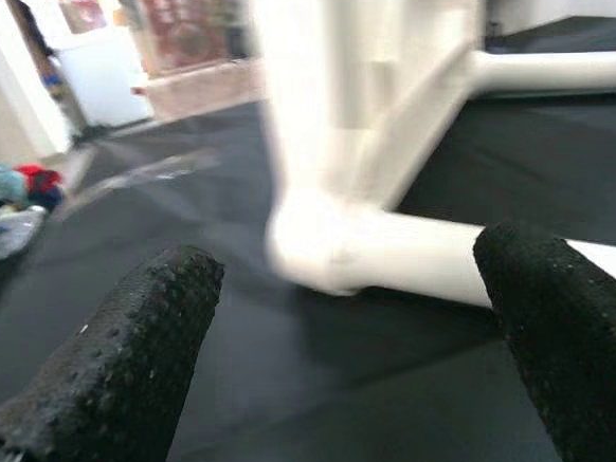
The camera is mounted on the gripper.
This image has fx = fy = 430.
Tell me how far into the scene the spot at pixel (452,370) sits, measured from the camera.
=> 17.9cm.
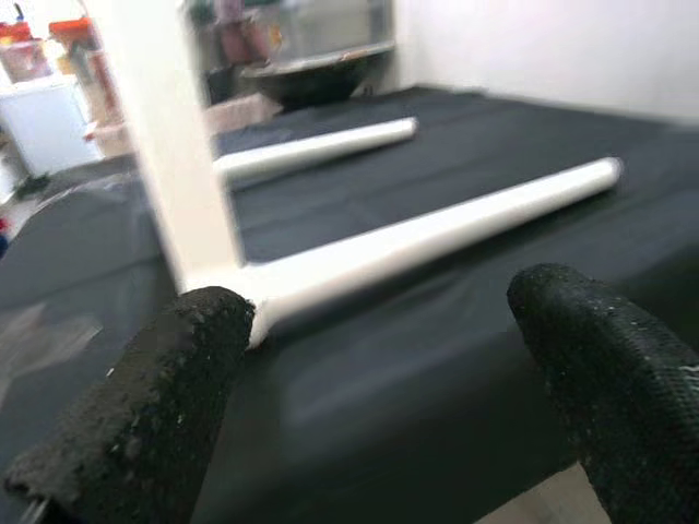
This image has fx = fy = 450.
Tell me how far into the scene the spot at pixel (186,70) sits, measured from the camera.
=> 23.2cm.
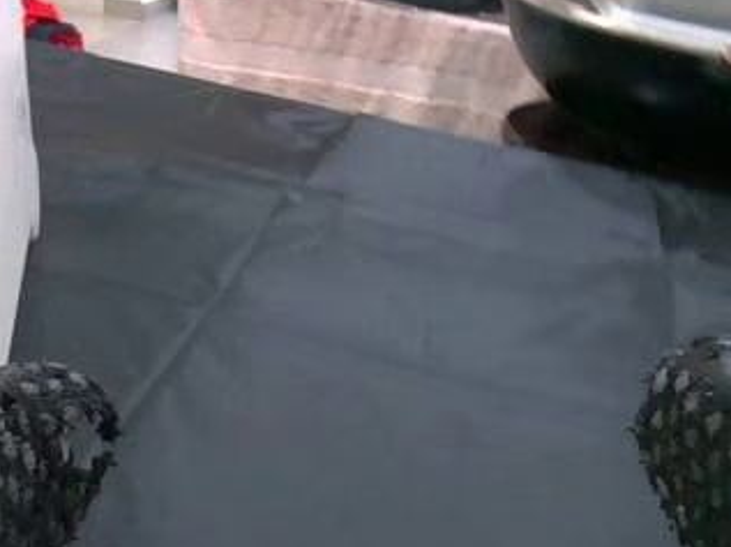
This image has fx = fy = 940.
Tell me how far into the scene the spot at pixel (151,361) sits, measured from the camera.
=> 41.8cm.
